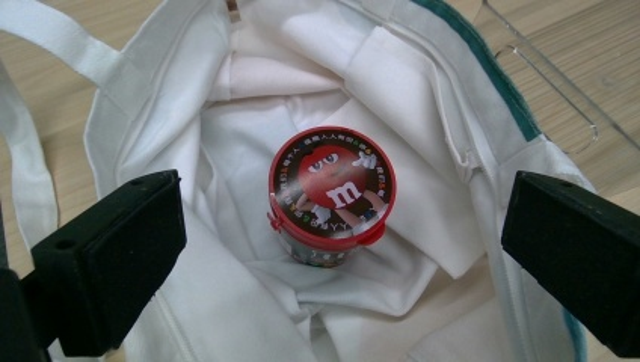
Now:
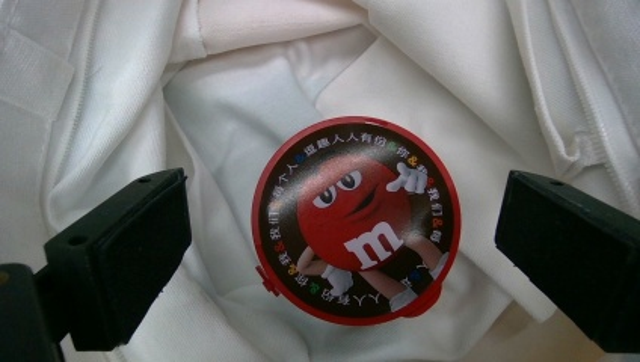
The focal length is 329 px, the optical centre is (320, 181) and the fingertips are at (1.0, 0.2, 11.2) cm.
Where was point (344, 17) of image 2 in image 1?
[329, 83]
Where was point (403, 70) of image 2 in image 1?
[367, 120]
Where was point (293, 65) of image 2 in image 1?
[290, 112]
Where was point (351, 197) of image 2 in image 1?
[331, 167]
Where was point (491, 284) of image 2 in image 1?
[424, 258]
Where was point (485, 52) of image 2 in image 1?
[417, 108]
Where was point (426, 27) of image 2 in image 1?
[380, 90]
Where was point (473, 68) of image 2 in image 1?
[410, 118]
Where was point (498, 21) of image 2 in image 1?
[425, 91]
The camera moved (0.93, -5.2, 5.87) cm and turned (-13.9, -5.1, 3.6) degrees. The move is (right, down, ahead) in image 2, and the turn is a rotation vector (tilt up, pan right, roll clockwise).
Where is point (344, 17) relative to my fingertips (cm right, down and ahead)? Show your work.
In image 1: (329, 83)
Lens distortion: small
Without the rotation = (329, 83) rotated by (13.9, 5.1, -3.6) degrees = (352, -15)
Disparity in y = -15 - 17 = -32 px
Pixels from centre = -15 - 181 = -196 px
Depth = (focal length * move down - pixels from centre * move ahead) / disparity = (329 * (-5.2) - (-196) * 5.87) / (-32) = (-1710.8 - (-1150.52)) / (-32) = -560.28 / (-32) = 17.5 cm
Right of the camera = (x - centre x) * depth / focal length = (344 - 320) * 17.5 / 329 = 1.3 cm
Down from the camera = (y - centre y) * depth / focal length = (17 - 181) * 17.5 / 329 = -8.7 cm
Offset = (right, down, depth) - fingertips = (1.3, -8.7, 17.5) - (1.0, 0.2, 11.2) = (0.3, -8.9, 6.3) cm
Between the fingers? no
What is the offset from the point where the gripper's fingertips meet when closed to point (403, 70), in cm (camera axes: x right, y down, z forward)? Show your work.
In image 1: (367, 120)
Lens distortion: small
Without the rotation = (367, 120) rotated by (13.9, 5.1, -3.6) degrees = (396, 26)
Disparity in y = 26 - 70 = -44 px
Pixels from centre = 26 - 181 = -155 px
Depth = (focal length * move down - pixels from centre * move ahead) / disparity = (329 * (-5.2) - (-155) * 5.87) / (-44) = (-1710.8 - (-909.85)) / (-44) = -800.95 / (-44) = 18.2 cm
Right of the camera = (x - centre x) * depth / focal length = (403 - 320) * 18.2 / 329 = 4.6 cm
Down from the camera = (y - centre y) * depth / focal length = (70 - 181) * 18.2 / 329 = -6.1 cm
Offset = (right, down, depth) - fingertips = (4.6, -6.1, 18.2) - (1.0, 0.2, 11.2) = (3.6, -6.3, 7.0) cm
Between the fingers? no
